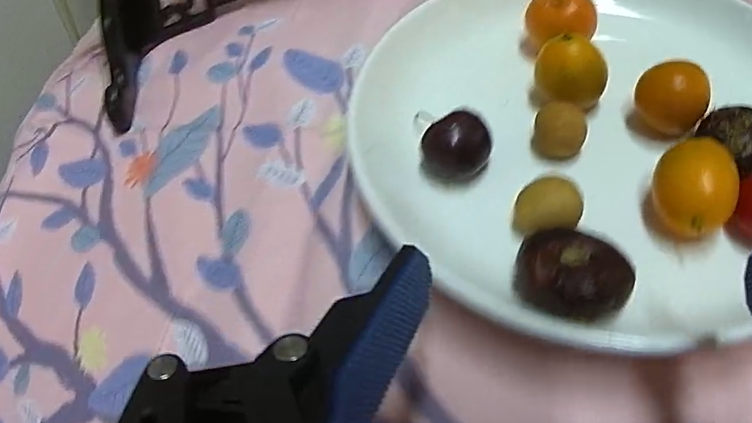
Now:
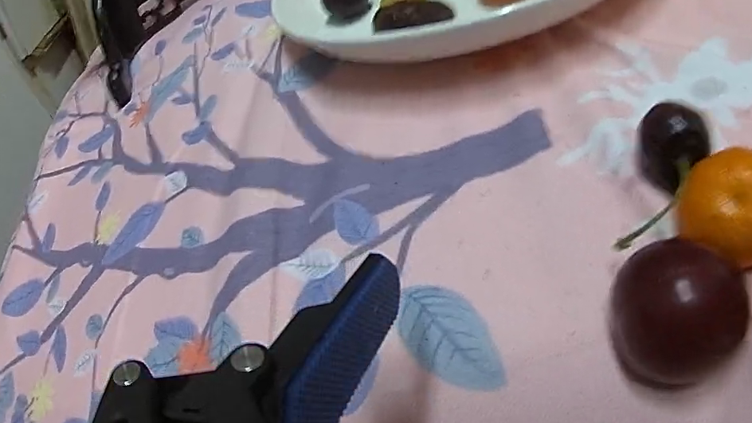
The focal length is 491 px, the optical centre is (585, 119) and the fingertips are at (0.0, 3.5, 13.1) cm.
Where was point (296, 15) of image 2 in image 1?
[385, 149]
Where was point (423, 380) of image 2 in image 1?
out of view
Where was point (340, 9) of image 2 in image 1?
[446, 163]
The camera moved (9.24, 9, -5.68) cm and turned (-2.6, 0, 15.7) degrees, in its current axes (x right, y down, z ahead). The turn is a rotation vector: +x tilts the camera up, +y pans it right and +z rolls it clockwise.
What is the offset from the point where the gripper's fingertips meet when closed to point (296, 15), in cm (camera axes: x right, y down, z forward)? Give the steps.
Same point in image 1: (385, 149)
Lens distortion: too large to triangulate
Depth: about 24.9 cm
Right of the camera: about -17.1 cm
Down from the camera: about -6.2 cm
From the fingertips = (right, down, depth) - fingertips = (-17.1, -6.2, 24.9) - (0.0, 3.5, 13.1) = (-17.1, -9.7, 11.8) cm
Would the fingertips close on that exact spot? no
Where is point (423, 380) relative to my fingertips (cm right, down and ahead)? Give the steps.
Same point in image 1: out of view, so can't triangulate
Depth: about 12.8 cm
Right of the camera: about -4.9 cm
Down from the camera: about 7.9 cm
From the fingertips = (right, down, depth) - fingertips = (-4.9, 7.9, 12.8) - (0.0, 3.5, 13.1) = (-4.9, 4.4, -0.3) cm
Would the fingertips close on that exact spot? no
